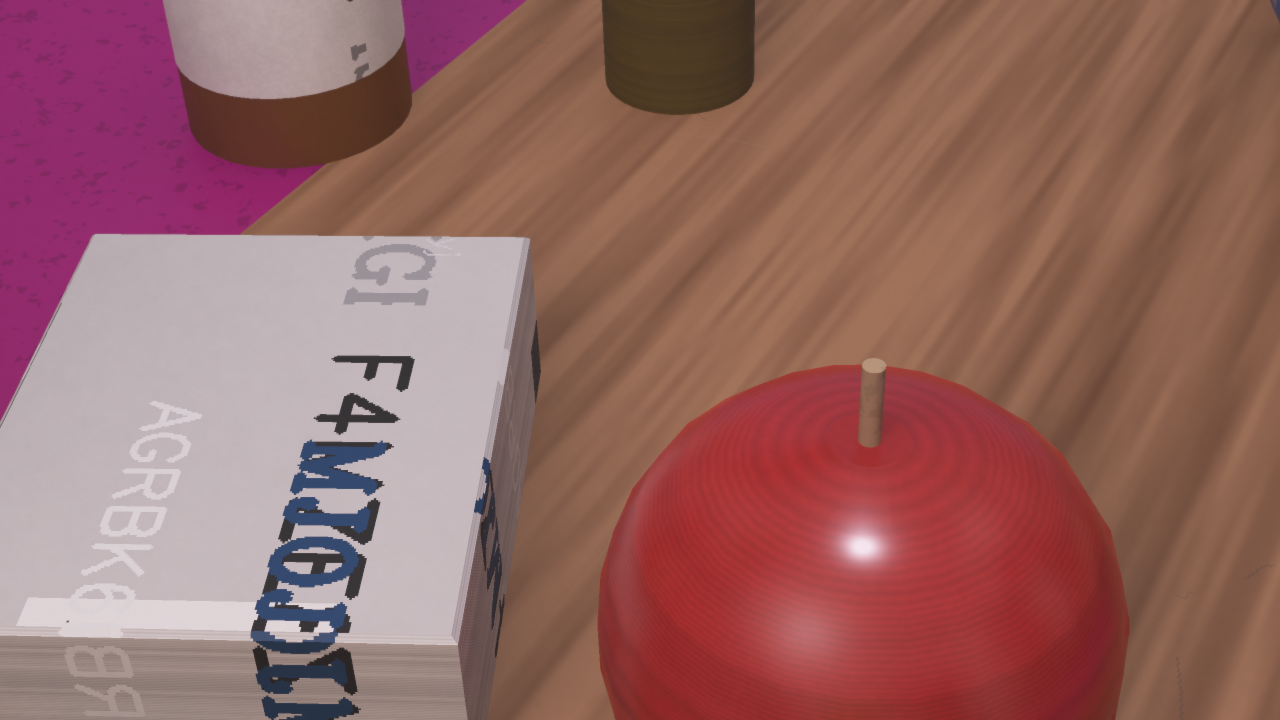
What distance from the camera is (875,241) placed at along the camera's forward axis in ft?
1.070

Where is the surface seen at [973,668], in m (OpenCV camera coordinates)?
(0.034, 0.031, 0.189)

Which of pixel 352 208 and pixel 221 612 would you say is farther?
pixel 352 208

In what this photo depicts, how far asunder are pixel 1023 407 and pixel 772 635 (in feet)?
0.365

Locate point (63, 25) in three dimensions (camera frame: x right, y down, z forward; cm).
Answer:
(-12.2, -7.1, 39.8)

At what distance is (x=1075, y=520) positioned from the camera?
0.663 feet

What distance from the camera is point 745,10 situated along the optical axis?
35.5 cm

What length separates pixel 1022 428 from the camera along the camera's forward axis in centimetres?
20.9

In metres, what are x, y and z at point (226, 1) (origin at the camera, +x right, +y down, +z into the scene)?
(-0.072, -0.063, 0.329)

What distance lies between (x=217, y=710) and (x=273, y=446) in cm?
3.6

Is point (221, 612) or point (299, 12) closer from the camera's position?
point (221, 612)

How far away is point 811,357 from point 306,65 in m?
0.108

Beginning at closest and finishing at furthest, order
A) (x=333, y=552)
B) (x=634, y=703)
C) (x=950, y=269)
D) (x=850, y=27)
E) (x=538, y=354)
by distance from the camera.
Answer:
(x=634, y=703)
(x=333, y=552)
(x=538, y=354)
(x=950, y=269)
(x=850, y=27)

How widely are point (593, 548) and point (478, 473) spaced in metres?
0.033

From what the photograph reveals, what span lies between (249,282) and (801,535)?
114mm

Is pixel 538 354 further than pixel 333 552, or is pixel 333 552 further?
pixel 538 354

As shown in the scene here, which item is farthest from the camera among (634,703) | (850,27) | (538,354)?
(850,27)

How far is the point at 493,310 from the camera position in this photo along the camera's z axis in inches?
10.56

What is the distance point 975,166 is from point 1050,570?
0.524 feet

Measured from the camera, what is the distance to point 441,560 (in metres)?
0.229

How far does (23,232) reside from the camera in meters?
0.337

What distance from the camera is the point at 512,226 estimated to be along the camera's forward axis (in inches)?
13.11

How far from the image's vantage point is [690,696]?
196 millimetres
